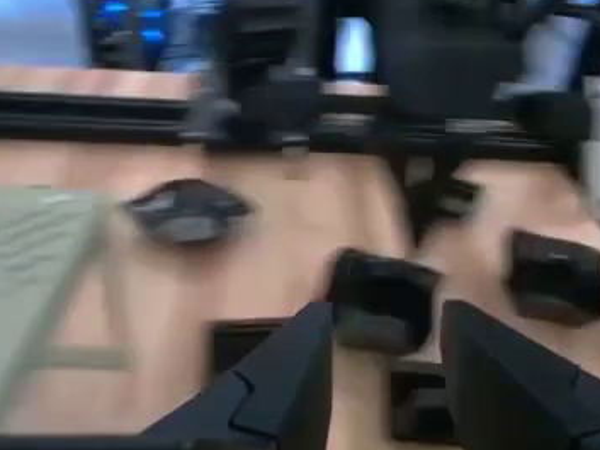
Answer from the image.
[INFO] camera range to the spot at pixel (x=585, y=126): 30.9 cm.
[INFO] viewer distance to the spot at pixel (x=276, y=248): 48.2 cm.
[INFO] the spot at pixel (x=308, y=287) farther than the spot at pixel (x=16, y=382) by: 22.8 cm.
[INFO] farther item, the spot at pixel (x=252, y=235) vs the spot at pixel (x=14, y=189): The spot at pixel (x=252, y=235).
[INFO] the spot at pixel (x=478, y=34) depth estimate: 25.2 cm.
